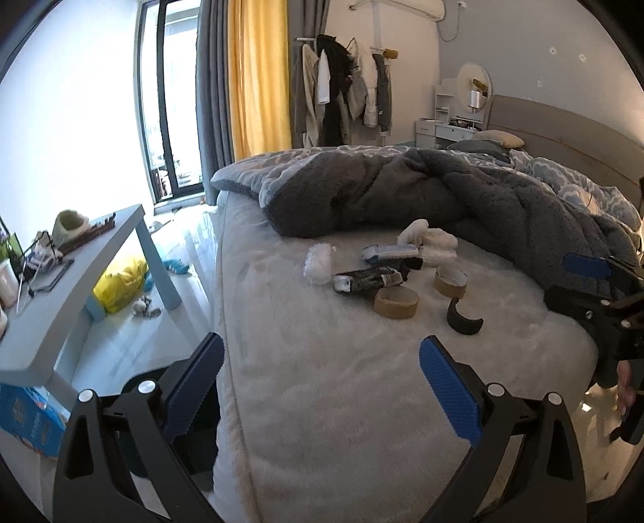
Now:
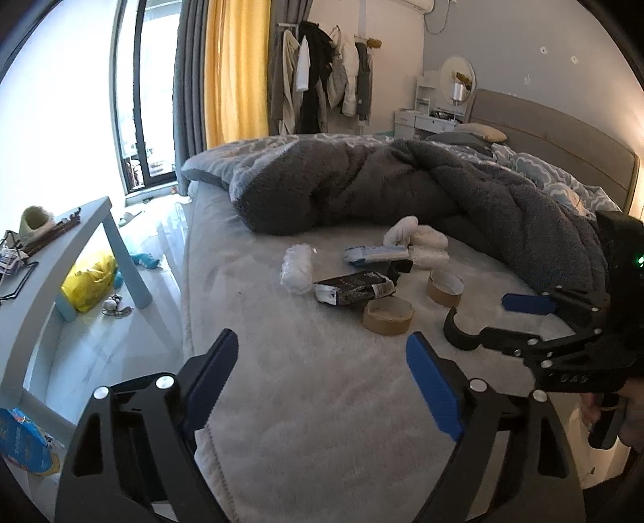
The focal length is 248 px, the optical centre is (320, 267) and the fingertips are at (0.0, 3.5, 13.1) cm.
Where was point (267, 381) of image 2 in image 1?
[288, 352]
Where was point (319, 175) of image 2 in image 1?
[338, 183]
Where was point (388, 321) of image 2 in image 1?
[395, 304]
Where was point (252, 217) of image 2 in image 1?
[280, 222]
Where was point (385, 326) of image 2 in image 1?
[392, 310]
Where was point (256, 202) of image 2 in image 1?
[283, 208]
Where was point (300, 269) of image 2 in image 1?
[320, 263]
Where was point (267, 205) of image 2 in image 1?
[293, 211]
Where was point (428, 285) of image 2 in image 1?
[435, 279]
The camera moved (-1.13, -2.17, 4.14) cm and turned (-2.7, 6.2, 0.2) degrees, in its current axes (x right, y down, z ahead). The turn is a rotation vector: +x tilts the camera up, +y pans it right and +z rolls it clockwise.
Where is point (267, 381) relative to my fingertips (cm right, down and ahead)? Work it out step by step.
Same point in image 1: (288, 352)
Lens distortion: too large to triangulate
Depth by eye ≈ 17.9 cm
Right of the camera ≈ -4.2 cm
Down from the camera ≈ 9.1 cm
From the fingertips = (right, down, depth) - fingertips = (-4.2, 9.1, 17.9) - (0.0, 3.5, 13.1) = (-4.2, 5.6, 4.8) cm
If I closed now, would that point be between the fingertips? no
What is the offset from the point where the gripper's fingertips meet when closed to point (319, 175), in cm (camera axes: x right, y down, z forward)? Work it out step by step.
Same point in image 1: (338, 183)
Lens distortion: small
With the camera's turn undone = (338, 183) rotated by (2.7, -6.2, -0.2) degrees = (311, 170)
Parallax in x = 311 - 319 = -8 px, too small to triangulate
Depth by eye ≈ 33.9 cm
Right of the camera ≈ -0.1 cm
Down from the camera ≈ -13.2 cm
From the fingertips = (right, down, depth) - fingertips = (-0.1, -13.2, 33.9) - (0.0, 3.5, 13.1) = (-0.1, -16.7, 20.8) cm
If I closed now, would that point be between the fingertips? no
